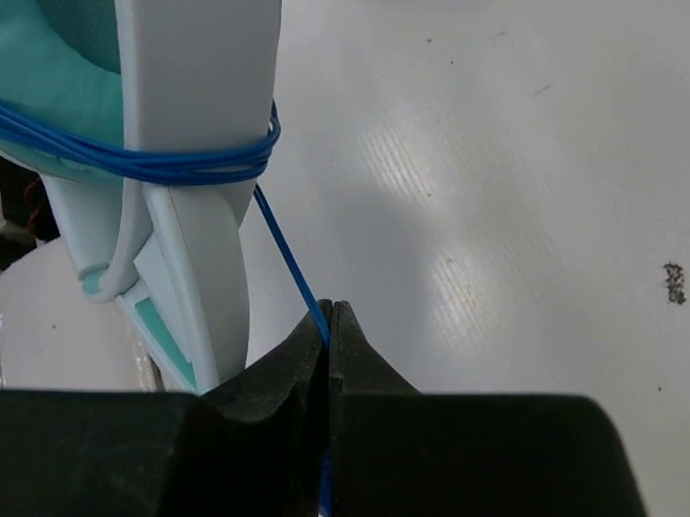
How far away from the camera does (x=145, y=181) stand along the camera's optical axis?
9.1 cm

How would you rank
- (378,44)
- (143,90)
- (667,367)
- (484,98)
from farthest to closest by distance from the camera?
(378,44) → (484,98) → (667,367) → (143,90)

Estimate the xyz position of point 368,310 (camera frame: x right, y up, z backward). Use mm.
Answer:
(18, -40, -365)

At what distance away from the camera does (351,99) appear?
0.412m

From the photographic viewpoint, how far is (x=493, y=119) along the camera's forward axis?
375 mm

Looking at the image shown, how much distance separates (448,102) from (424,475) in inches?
15.50

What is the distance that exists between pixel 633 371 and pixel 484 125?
20.8 centimetres

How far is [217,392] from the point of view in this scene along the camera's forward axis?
0.078m

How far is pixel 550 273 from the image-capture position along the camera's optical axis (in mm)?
339

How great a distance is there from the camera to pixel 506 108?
1.230 ft

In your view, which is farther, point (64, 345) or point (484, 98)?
point (64, 345)

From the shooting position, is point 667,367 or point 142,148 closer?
point 142,148

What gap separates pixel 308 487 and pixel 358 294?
300mm

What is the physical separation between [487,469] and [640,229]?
36.2 cm

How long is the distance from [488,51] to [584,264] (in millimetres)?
192

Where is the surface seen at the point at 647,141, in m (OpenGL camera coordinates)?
(0.223, 0.087, -0.343)

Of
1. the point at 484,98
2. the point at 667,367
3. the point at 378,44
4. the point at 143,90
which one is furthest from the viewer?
the point at 378,44

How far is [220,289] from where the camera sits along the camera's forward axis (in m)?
0.099

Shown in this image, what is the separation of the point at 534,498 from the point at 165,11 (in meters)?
0.090

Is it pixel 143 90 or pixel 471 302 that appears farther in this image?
pixel 471 302

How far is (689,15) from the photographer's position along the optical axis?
0.355 m

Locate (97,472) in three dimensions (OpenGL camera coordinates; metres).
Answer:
(-0.016, -0.014, -0.031)

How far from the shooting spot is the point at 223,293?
0.099 m
